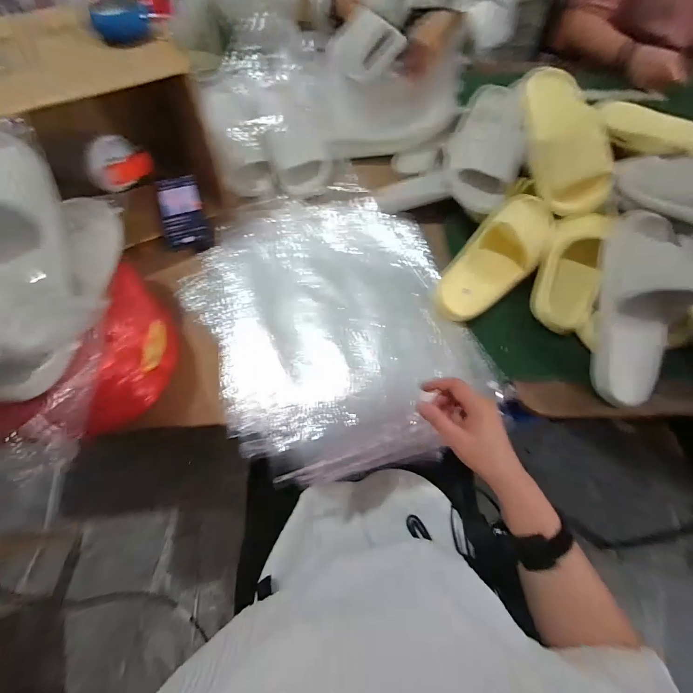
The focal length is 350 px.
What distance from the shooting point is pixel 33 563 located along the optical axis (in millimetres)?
1021

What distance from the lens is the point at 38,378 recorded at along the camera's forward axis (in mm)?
386

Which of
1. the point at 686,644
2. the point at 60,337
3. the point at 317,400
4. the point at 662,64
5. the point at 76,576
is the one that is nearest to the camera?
the point at 60,337

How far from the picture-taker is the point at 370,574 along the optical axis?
1.184 ft

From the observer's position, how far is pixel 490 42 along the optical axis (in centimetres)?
106.7

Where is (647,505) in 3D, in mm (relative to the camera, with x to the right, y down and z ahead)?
(998, 525, 1157)

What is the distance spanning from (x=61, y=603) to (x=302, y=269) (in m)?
1.151

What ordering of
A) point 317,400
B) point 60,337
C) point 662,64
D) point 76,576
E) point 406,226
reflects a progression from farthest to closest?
point 76,576, point 662,64, point 406,226, point 317,400, point 60,337

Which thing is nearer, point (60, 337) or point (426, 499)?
point (60, 337)

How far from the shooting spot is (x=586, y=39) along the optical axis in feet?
3.385

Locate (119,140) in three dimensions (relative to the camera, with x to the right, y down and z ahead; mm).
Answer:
(-433, -394, 667)

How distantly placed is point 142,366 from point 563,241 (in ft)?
2.169

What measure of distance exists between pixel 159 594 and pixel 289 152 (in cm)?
123.1

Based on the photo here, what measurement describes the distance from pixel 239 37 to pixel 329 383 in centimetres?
94.6

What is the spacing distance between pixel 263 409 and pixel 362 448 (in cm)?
14.9

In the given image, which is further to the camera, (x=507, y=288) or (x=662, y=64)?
(x=662, y=64)

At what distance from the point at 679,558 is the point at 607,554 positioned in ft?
1.048

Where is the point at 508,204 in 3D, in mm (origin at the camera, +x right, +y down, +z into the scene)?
(275, -241, 594)

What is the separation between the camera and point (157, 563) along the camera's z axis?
1.041 m

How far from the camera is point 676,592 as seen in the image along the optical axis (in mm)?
1131

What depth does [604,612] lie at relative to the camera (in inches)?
13.69

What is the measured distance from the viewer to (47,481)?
109.2 centimetres

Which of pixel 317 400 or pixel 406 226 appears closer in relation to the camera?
pixel 317 400
